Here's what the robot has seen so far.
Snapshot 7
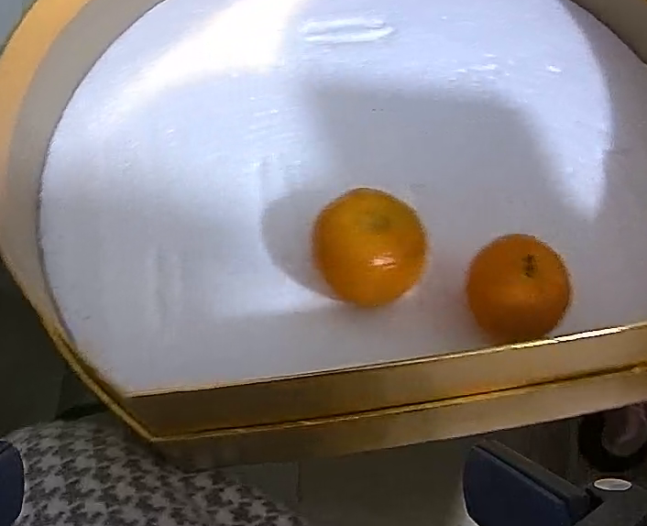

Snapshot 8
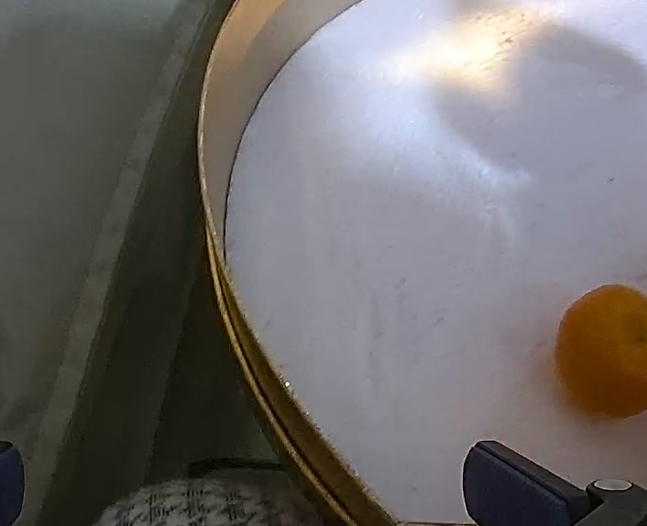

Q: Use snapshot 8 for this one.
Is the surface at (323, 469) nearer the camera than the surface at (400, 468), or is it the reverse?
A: surface at (323, 469)
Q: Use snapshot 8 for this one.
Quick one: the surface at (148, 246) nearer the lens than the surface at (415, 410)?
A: No.
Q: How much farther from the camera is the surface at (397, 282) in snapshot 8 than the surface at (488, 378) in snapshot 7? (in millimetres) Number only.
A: 45
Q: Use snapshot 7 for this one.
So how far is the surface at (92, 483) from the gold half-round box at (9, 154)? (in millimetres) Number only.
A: 153
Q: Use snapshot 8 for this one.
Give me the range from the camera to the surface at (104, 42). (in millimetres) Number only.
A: 329
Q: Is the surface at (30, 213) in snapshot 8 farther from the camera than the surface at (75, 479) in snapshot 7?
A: Yes.
